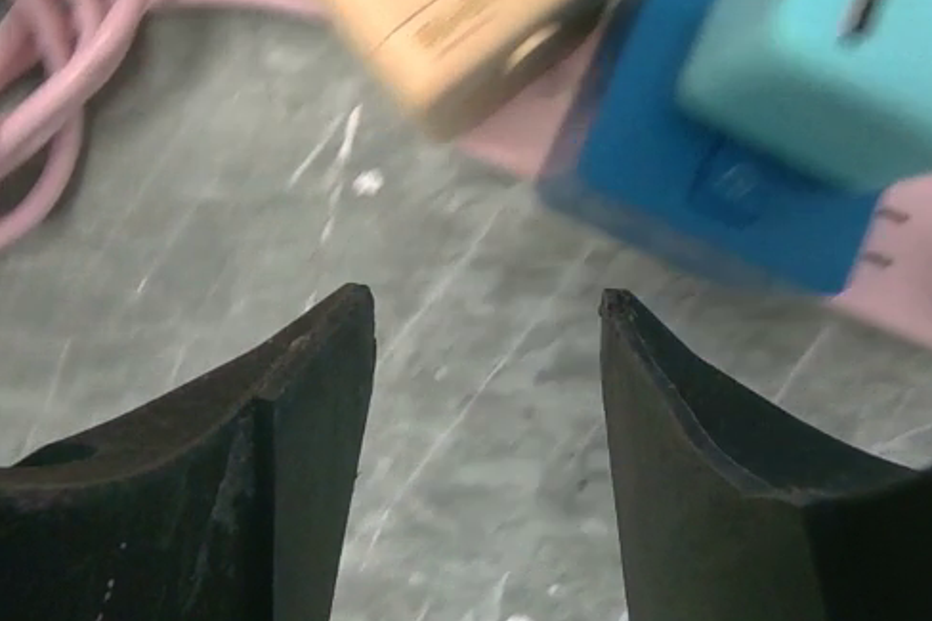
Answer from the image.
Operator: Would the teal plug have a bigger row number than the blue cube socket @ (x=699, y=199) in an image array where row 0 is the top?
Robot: no
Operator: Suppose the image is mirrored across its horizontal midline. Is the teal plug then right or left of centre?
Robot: right
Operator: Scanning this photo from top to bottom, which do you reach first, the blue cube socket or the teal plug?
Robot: the teal plug
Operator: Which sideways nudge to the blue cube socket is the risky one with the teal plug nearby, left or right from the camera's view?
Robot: right
